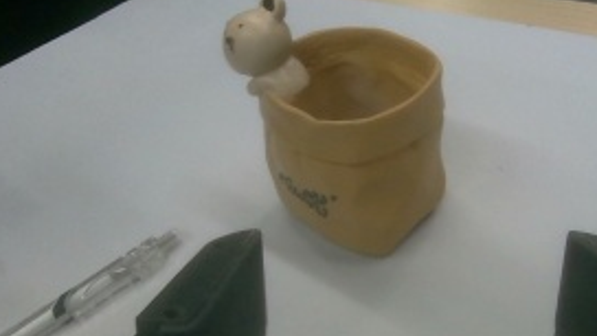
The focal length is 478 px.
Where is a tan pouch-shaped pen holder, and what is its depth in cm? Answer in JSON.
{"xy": [361, 148], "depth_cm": 17.4}
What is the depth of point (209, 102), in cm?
33.3
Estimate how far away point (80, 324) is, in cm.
21.8
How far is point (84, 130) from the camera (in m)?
0.328
